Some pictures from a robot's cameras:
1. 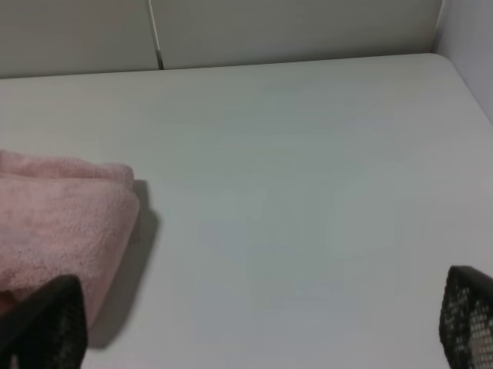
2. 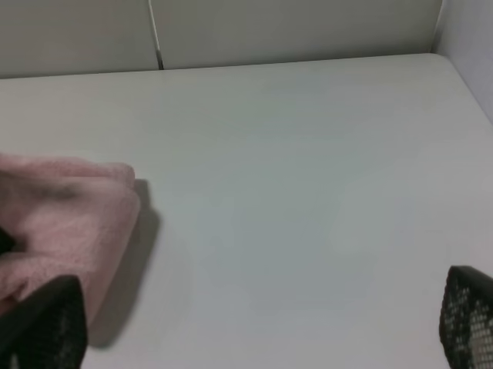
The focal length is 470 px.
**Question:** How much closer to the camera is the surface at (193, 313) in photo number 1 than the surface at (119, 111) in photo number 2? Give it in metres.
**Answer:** 0.214 m.

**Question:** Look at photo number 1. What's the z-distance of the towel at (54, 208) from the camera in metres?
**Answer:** 0.440 m.

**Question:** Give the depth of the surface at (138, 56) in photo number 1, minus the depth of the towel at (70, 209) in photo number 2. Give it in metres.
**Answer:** 0.273 m.

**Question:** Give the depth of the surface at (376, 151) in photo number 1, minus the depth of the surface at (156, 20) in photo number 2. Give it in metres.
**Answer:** -0.145 m.

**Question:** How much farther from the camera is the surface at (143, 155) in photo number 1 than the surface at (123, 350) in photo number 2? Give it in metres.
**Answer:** 0.167 m.

